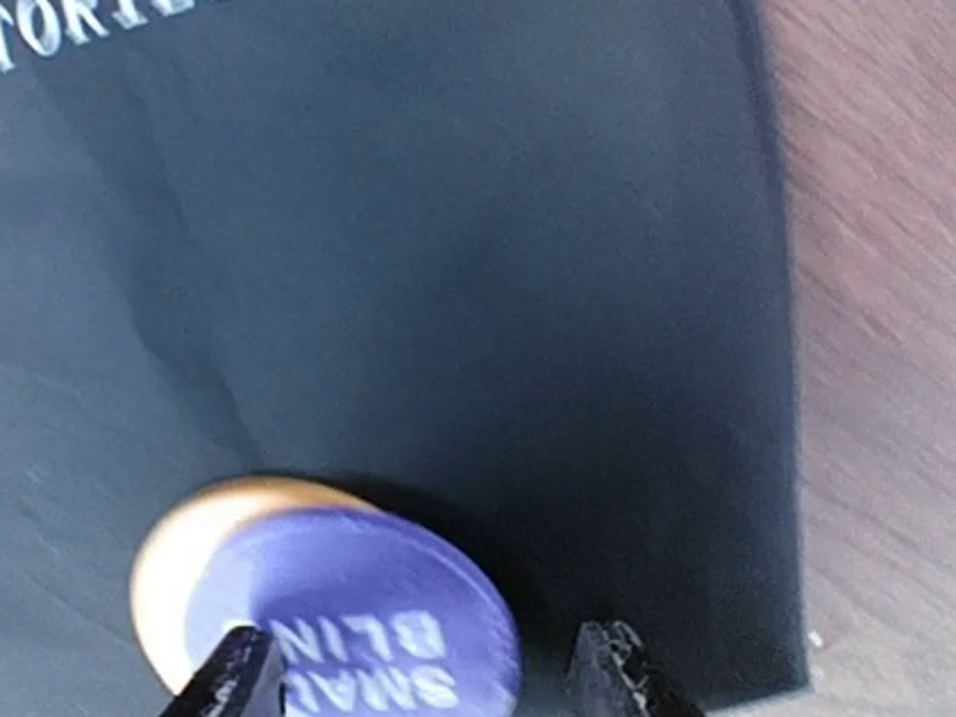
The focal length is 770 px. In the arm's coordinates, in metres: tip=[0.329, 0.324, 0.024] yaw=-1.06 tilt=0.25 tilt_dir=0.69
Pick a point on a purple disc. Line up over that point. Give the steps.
Purple disc: pixel (393, 631)
Where the gripper would land: (429, 666)
Error right in the image: about -0.005 m
Error up in the image: about 0.008 m
Image right, in the arm's axes = (cos(yaw), sin(yaw)) = (cos(-1.06), sin(-1.06)) = (0.489, -0.872)
Image up, in the arm's axes = (-sin(yaw), cos(yaw)) = (0.872, 0.489)
Move = error right * image right + error up * image up = -0.005 * (0.489, -0.872) + 0.008 * (0.872, 0.489) = (0.005, 0.008) m
Goal = tip + move = (0.329, 0.324) + (0.005, 0.008) = (0.334, 0.332) m
Length of the move = sqrt(0.005^2 + 0.008^2) = 0.009 m
Lined up already (within 0.02 m)? 0.009 < 0.02, so yes
